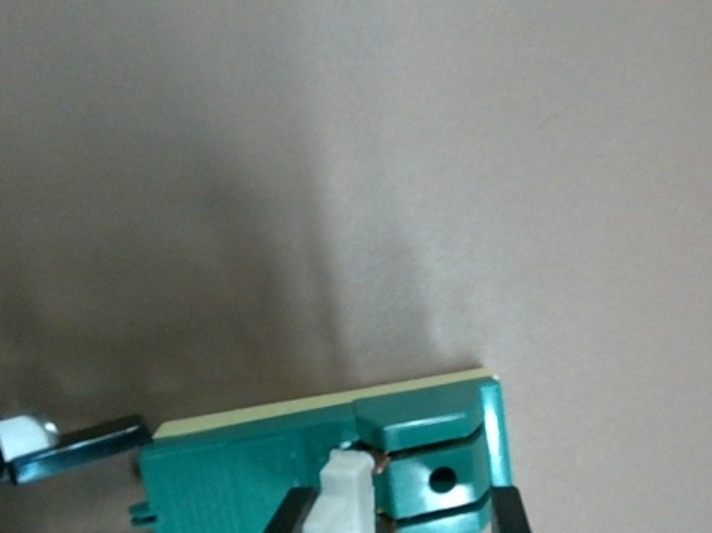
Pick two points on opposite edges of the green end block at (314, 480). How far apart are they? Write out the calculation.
True size ≈ 12.3 cm
Endpoints: (131, 511), (505, 448)
Size in pixels = √((505 − 131)² + (511 − 448)²) = 379 px
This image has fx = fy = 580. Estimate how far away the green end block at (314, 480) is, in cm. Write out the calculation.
Depth = focal length × true size / size in pixels = 580 × 12.3 / 379 = 18.8 cm
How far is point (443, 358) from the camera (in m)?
0.224
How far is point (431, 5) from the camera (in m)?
0.212
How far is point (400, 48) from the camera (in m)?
0.211
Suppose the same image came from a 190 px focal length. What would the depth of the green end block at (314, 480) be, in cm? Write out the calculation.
Depth = focal length × true size / size in pixels = 190 × 12.3 / 379 = 6.2 cm
